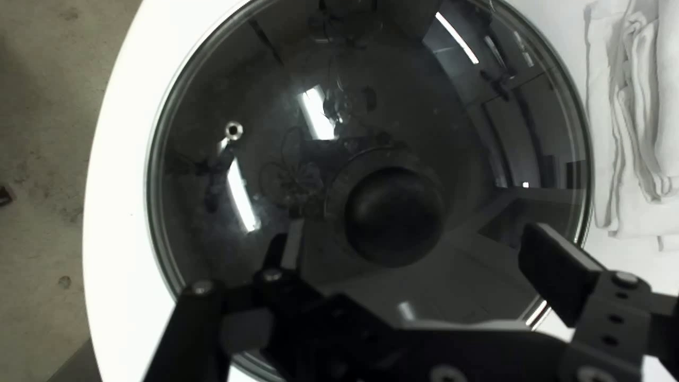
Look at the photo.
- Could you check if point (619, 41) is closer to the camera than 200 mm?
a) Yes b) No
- b)
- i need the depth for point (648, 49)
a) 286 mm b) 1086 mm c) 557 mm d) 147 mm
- a)
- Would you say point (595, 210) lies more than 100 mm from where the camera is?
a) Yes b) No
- a)
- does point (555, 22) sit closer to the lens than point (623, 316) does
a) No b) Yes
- a)
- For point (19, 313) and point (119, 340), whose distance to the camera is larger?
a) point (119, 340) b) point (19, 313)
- b)
